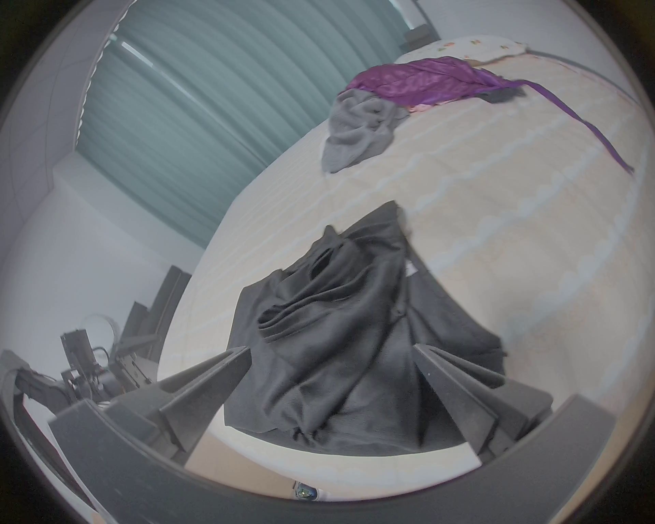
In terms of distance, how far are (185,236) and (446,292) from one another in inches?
113.32

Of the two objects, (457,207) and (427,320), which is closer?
(427,320)

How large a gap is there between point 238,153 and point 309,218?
1575 mm

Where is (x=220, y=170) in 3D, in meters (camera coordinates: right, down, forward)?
(-1.042, -0.897, 1.449)

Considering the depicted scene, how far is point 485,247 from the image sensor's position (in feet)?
0.378

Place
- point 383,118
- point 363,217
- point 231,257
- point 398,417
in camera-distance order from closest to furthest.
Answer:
point 398,417 < point 363,217 < point 383,118 < point 231,257

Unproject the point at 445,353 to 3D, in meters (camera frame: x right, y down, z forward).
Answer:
(0.057, 0.044, 0.070)

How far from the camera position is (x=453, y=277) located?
12.3 centimetres

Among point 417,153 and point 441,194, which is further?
point 417,153

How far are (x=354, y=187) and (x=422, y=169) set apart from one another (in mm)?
113

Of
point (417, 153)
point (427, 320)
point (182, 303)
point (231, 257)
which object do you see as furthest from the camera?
point (182, 303)

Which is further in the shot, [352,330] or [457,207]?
[457,207]

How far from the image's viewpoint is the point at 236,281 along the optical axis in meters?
0.381

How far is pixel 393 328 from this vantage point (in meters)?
0.122

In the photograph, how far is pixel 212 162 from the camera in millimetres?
1368

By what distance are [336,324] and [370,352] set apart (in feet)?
0.109

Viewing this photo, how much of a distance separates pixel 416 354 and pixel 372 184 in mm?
241

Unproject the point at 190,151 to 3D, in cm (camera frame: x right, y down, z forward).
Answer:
(-129.3, -104.8, 124.2)

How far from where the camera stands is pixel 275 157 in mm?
1429

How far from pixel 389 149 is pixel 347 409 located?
370 mm

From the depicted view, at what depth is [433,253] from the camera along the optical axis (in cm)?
14.5

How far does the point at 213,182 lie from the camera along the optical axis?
5.027 ft

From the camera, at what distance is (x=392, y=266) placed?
146 mm
